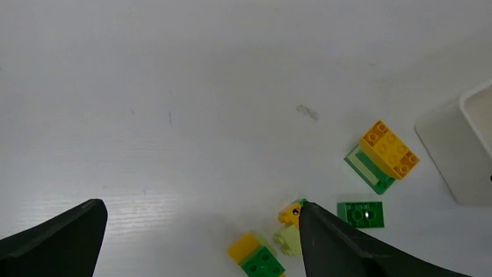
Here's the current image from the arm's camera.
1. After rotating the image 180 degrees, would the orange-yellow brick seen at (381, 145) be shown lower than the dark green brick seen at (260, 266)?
yes
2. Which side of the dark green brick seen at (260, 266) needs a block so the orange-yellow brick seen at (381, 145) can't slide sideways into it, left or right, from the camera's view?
right
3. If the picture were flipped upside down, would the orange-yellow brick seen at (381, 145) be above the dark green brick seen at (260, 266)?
no
